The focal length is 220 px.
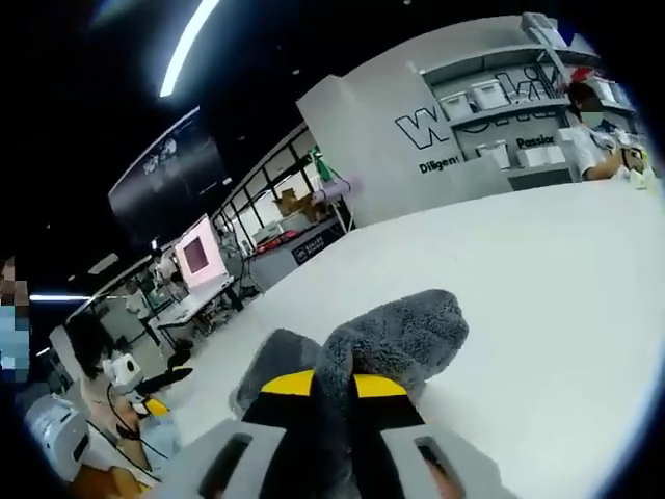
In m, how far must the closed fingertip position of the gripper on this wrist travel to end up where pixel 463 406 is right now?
0.150

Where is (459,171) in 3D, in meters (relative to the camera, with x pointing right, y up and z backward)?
(0.800, 0.614, -1.131)

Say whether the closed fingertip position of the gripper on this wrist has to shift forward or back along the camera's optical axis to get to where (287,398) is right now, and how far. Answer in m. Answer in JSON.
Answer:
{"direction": "back", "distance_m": 0.047}

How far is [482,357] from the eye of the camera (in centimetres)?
19.9

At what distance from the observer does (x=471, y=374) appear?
188mm

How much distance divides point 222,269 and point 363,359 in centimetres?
71.2

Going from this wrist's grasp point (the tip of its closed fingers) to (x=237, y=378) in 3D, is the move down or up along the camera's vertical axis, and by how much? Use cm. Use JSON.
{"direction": "down", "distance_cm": 16.9}

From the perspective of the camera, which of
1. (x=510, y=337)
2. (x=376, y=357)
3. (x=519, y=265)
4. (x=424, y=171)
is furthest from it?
(x=424, y=171)

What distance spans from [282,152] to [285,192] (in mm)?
1647

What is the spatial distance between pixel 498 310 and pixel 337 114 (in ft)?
9.844

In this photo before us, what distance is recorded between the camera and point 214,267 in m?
0.709

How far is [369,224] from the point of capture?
9.894 feet

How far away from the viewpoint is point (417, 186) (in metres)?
2.427

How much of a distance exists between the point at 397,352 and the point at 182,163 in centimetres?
84.9

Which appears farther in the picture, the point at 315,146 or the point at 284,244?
the point at 315,146

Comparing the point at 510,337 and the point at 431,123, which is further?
the point at 431,123

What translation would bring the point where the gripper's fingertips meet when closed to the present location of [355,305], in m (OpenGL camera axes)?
(0.035, -0.026, -0.336)

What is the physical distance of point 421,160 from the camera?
7.333 feet

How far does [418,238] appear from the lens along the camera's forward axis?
2.216ft

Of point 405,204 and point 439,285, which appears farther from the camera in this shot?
point 405,204

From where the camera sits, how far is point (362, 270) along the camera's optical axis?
637 mm

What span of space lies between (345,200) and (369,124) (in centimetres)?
113.4

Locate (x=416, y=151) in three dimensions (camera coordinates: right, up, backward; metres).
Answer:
(0.973, 1.379, -2.207)

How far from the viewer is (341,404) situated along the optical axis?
88 millimetres

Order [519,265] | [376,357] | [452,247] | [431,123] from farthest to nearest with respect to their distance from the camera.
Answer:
[431,123]
[452,247]
[519,265]
[376,357]

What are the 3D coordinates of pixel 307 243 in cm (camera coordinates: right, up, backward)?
(-32.5, 28.1, -260.1)

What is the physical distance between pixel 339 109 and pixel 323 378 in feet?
10.157
